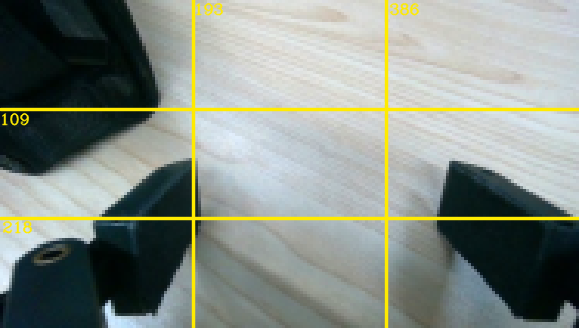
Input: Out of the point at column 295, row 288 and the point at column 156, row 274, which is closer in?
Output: point at column 156, row 274
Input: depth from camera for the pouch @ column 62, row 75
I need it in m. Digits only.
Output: 0.092
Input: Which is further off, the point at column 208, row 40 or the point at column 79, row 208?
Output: point at column 208, row 40
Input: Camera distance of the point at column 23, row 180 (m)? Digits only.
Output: 0.108
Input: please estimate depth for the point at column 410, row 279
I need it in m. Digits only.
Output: 0.092
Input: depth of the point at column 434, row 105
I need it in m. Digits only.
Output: 0.123
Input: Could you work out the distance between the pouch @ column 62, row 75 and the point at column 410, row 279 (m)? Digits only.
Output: 0.126
